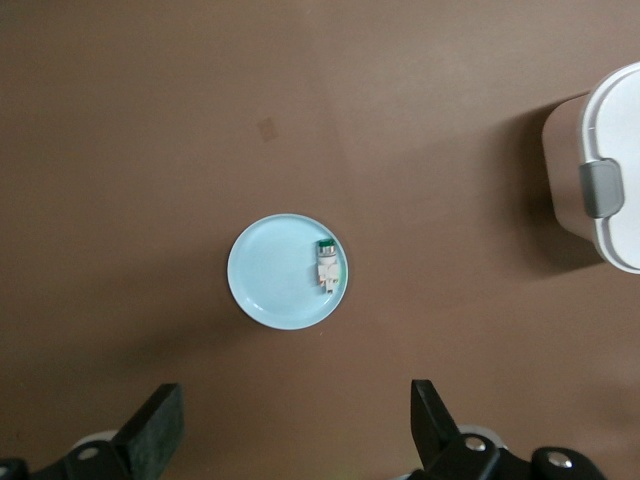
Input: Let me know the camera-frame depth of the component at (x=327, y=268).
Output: 0.575 metres
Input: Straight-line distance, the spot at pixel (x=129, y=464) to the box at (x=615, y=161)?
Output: 0.515 metres
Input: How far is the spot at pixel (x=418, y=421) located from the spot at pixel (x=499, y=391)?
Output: 0.612 metres
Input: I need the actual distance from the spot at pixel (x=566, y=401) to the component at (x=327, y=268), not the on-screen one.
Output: 0.480 metres
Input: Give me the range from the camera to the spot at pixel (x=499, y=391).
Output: 0.655 metres
